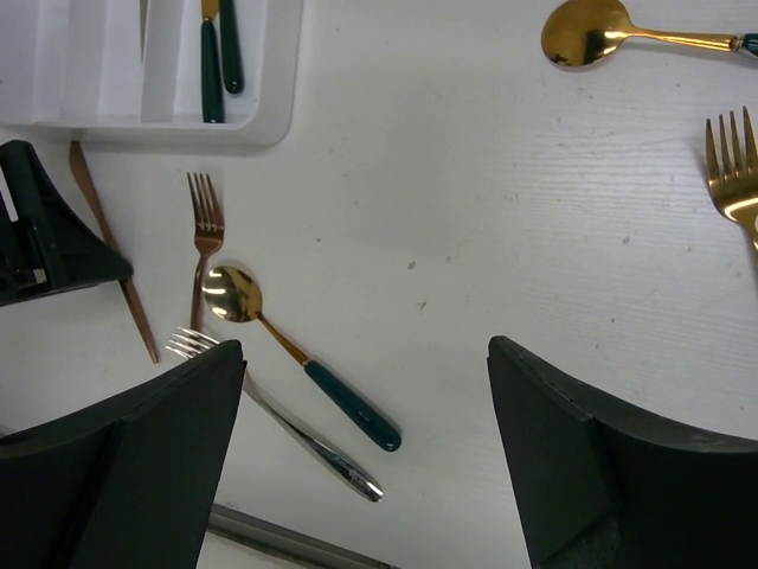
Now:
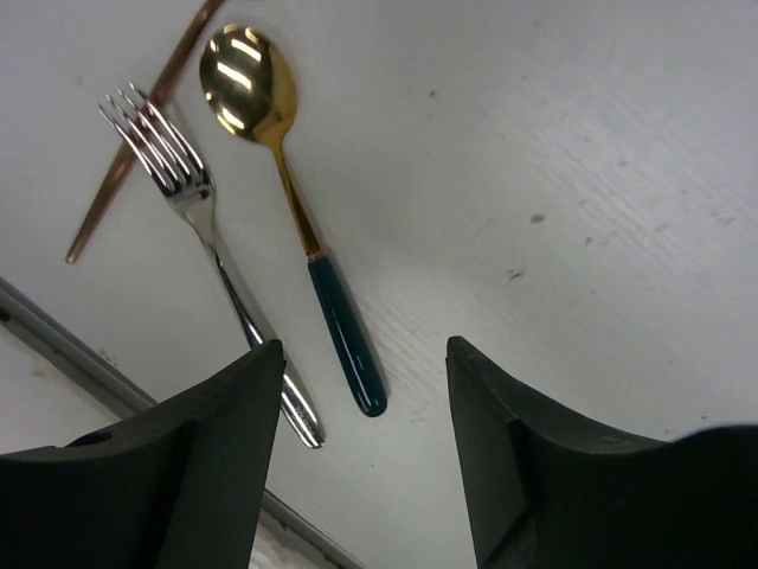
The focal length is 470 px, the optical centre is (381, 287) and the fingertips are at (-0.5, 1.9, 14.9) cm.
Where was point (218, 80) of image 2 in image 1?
[209, 297]
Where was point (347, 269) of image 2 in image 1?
[333, 363]
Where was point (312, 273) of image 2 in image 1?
[308, 373]
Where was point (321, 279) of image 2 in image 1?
[315, 373]
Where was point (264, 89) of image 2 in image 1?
[231, 287]
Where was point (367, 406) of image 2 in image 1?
[387, 445]
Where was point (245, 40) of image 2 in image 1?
[215, 272]
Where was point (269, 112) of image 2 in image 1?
[239, 296]
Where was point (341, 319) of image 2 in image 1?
[339, 392]
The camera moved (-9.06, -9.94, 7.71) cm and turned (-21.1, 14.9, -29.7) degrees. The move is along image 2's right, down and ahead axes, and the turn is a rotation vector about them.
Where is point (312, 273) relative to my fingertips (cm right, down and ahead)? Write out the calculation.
Same point in image 1: (308, 373)
Lens distortion: small
Without the rotation = (308, 373) rotated by (21.1, -14.9, 29.7) degrees = (186, 118)
Disparity in y = 118 - 273 = -155 px
Pixels from centre = 118 - 287 = -169 px
Depth = (focal length * move down - pixels from centre * move ahead) / disparity = (470 * (-9.94) - (-169) * 7.71) / (-155) = (-4671.8 - (-1302.99)) / (-155) = -3368.81 / (-155) = 21.7 cm
Right of the camera = (x - centre x) * depth / focal length = (312 - 381) * 21.7 / 470 = -3.2 cm
Down from the camera = (y - centre y) * depth / focal length = (273 - 287) * 21.7 / 470 = -0.6 cm
Offset = (right, down, depth) - fingertips = (-3.2, -0.6, 21.7) - (-0.5, 1.9, 14.9) = (-2.7, -2.5, 6.8) cm
If I closed now, would that point be between the fingertips? no
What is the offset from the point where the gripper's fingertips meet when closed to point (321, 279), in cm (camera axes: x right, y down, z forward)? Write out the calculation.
Same point in image 1: (315, 373)
Lens distortion: small
Without the rotation = (315, 373) rotated by (21.1, -14.9, 29.7) degrees = (193, 122)
Disparity in y = 122 - 279 = -157 px
Pixels from centre = 122 - 287 = -165 px
Depth = (focal length * move down - pixels from centre * move ahead) / disparity = (470 * (-9.94) - (-165) * 7.71) / (-157) = (-4671.8 - (-1272.15)) / (-157) = -3399.65 / (-157) = 21.7 cm
Right of the camera = (x - centre x) * depth / focal length = (321 - 381) * 21.7 / 470 = -2.8 cm
Down from the camera = (y - centre y) * depth / focal length = (279 - 287) * 21.7 / 470 = -0.4 cm
Offset = (right, down, depth) - fingertips = (-2.8, -0.4, 21.7) - (-0.5, 1.9, 14.9) = (-2.3, -2.3, 6.8) cm
If I closed now, would that point be between the fingertips? no
